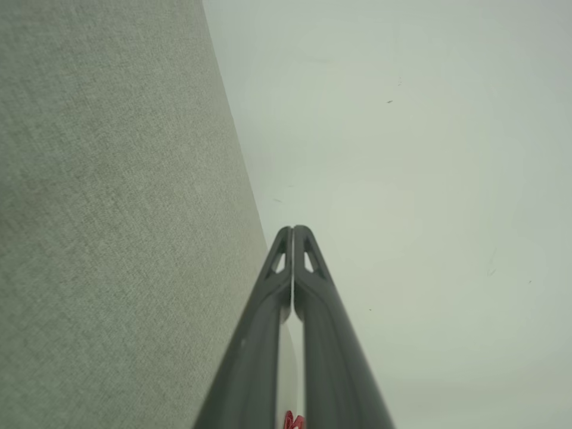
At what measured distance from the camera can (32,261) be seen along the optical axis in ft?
0.428

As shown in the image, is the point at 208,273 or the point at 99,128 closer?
the point at 99,128

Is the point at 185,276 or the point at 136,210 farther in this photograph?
the point at 185,276

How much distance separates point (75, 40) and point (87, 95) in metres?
0.031

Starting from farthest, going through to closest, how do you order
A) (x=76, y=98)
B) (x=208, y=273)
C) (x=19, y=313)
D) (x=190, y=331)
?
1. (x=208, y=273)
2. (x=190, y=331)
3. (x=76, y=98)
4. (x=19, y=313)

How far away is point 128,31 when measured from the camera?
21.5 cm

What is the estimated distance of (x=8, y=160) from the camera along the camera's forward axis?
4.91 inches

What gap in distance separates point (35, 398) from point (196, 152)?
0.766 ft

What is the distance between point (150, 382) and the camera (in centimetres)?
19.7

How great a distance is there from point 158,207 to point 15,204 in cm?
10.3

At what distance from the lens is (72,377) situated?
0.468ft

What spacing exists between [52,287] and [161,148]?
5.38 inches

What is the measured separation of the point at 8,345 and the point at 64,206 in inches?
2.70

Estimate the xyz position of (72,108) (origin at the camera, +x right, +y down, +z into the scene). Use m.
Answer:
(-0.118, -0.059, 0.159)

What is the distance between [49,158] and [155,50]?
0.154 m

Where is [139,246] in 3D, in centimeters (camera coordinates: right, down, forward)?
(-10.2, 2.2, 20.0)

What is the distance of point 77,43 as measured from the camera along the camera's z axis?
0.166 meters

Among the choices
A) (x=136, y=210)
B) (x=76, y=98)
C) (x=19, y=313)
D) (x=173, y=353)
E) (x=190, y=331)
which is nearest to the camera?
(x=19, y=313)

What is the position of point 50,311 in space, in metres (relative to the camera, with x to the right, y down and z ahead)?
(-0.115, 0.048, 0.136)

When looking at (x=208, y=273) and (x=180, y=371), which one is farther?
(x=208, y=273)

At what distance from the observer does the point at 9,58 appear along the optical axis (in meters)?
0.128

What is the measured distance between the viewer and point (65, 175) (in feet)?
0.495

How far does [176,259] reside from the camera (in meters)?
0.244
